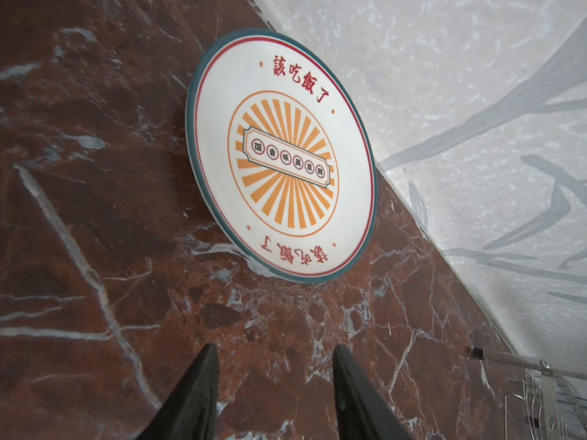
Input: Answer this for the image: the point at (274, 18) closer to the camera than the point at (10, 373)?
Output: No
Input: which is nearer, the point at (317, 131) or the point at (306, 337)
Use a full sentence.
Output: In the comparison between the point at (317, 131) and the point at (306, 337), the closer to the camera is the point at (306, 337).
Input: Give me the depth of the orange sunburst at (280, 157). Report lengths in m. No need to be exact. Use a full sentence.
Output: From the lens, the orange sunburst at (280, 157) is about 0.22 meters away.
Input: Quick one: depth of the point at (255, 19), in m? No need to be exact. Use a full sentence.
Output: Measured from the camera, the point at (255, 19) is 0.23 meters away.
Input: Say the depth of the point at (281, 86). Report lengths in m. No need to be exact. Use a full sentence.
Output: The distance between the lens and the point at (281, 86) is 0.23 meters.
